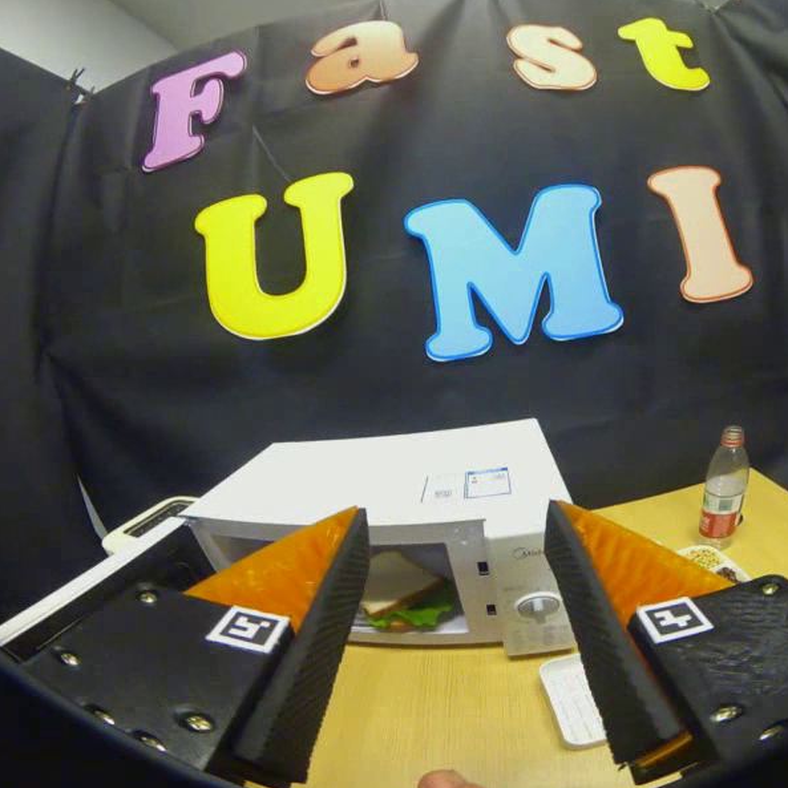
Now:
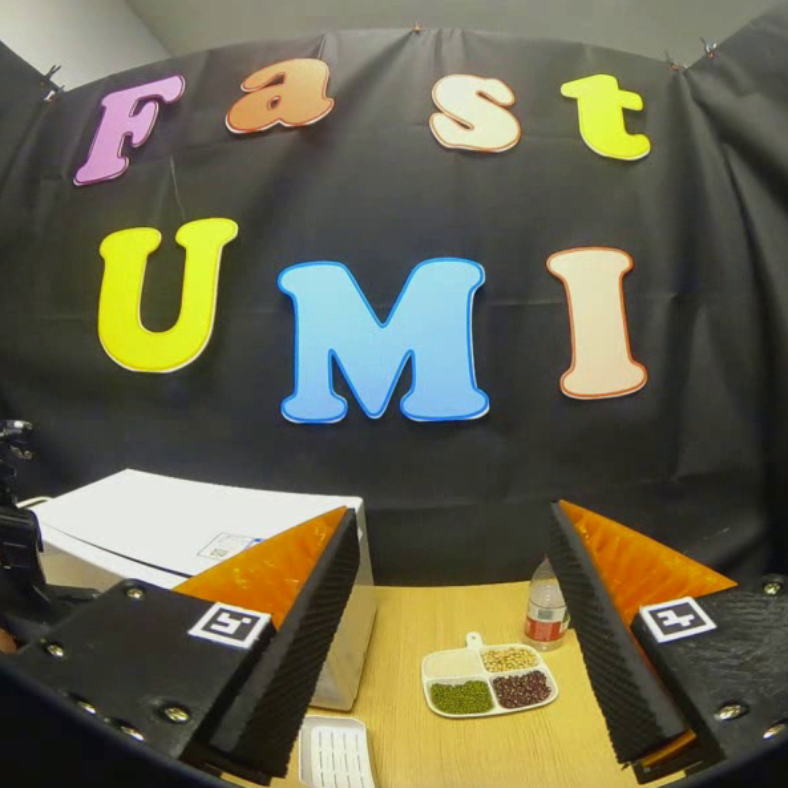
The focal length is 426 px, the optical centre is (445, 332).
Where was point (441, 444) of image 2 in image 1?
[582, 362]
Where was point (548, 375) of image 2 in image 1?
[669, 284]
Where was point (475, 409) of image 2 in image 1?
[611, 322]
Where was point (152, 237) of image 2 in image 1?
[255, 203]
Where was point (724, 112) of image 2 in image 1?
[763, 46]
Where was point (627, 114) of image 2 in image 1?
[682, 51]
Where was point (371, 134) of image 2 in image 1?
[461, 82]
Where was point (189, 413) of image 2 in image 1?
[325, 374]
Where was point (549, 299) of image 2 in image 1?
[657, 215]
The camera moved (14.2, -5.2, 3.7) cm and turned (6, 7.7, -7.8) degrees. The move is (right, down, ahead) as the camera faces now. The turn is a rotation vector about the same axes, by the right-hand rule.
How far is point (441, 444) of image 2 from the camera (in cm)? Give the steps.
Match in image 1: (582, 362)
Lens distortion: too large to triangulate
Depth ≈ 67.4 cm
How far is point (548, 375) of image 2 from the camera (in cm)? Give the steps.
Match in image 1: (669, 284)
Lens distortion: too large to triangulate
Depth ≈ 70.4 cm
